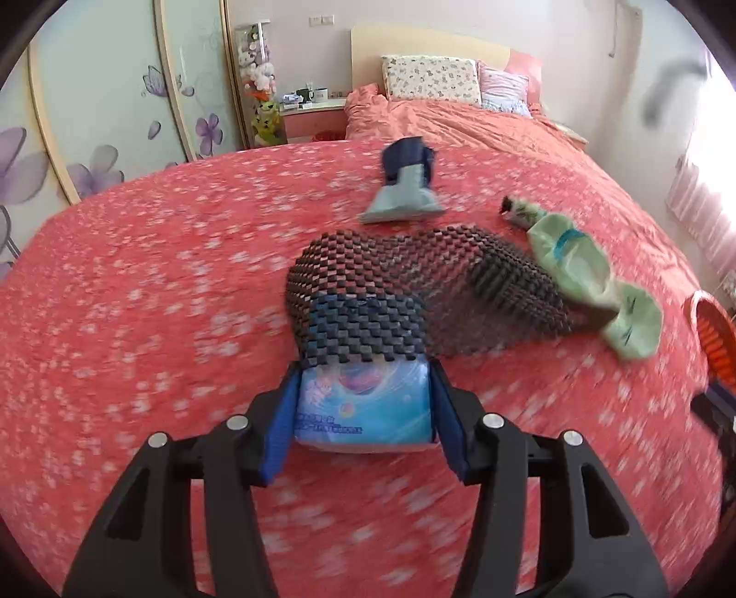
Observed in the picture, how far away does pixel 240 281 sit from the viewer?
17.4 centimetres

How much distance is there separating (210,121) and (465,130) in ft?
4.892

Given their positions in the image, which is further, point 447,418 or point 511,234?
point 511,234

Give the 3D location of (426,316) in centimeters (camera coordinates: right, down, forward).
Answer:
(2.7, 0.7, 12.5)

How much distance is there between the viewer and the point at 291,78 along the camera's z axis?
60.25 inches

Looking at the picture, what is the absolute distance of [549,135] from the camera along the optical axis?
50.31 inches

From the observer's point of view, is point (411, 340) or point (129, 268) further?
point (129, 268)

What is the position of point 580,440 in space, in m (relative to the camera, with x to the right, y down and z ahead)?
(0.065, 0.043, 0.060)

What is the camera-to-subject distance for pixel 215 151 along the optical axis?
1442 mm

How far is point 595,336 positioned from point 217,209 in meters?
0.328

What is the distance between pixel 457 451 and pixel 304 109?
191.6 cm

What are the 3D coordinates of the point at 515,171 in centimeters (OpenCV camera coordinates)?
(18.4, -15.8, 28.7)

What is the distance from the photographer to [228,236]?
0.205 meters

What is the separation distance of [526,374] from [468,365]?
0.112ft

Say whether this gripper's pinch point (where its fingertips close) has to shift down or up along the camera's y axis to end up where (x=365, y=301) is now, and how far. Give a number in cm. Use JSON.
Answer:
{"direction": "up", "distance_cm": 3.4}

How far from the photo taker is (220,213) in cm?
22.8

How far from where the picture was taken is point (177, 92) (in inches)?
34.53

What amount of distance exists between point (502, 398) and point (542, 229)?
0.139 m

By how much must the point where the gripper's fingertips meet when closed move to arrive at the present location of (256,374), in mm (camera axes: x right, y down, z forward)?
(-56, 3, 3)

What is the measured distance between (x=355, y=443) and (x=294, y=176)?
256 mm

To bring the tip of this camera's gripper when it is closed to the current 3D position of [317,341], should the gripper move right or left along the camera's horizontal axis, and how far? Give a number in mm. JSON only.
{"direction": "left", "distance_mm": 20}

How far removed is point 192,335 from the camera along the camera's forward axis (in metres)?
0.147

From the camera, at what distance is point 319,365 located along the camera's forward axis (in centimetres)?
11.1

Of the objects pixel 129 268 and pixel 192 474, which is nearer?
pixel 192 474

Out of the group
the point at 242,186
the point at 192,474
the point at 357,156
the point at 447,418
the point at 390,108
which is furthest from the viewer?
the point at 390,108

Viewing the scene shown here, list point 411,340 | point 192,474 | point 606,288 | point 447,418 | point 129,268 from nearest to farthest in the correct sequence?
point 192,474 → point 447,418 → point 411,340 → point 606,288 → point 129,268

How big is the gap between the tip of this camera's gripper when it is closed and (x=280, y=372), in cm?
4.3
